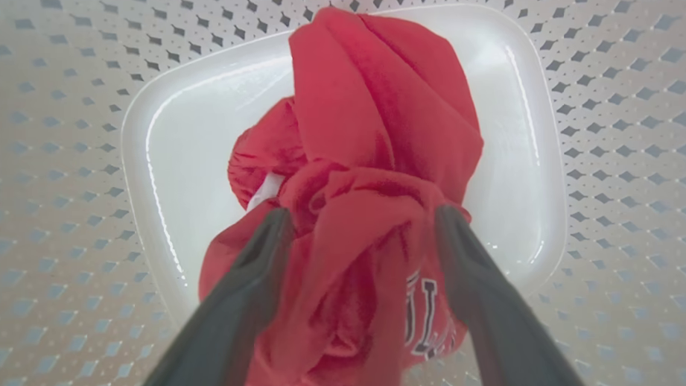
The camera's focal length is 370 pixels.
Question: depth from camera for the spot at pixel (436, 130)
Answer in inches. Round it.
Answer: Estimated at 6 inches.

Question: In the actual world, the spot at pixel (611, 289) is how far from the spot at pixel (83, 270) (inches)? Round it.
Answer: ~11 inches

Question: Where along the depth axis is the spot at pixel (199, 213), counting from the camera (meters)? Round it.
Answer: Roughly 0.26 meters from the viewpoint.

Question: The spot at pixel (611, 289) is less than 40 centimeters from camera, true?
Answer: yes

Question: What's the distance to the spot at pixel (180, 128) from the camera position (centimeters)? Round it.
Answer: Roughly 25 centimeters.

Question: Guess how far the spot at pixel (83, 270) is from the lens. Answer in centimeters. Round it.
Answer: That's 19 centimeters.

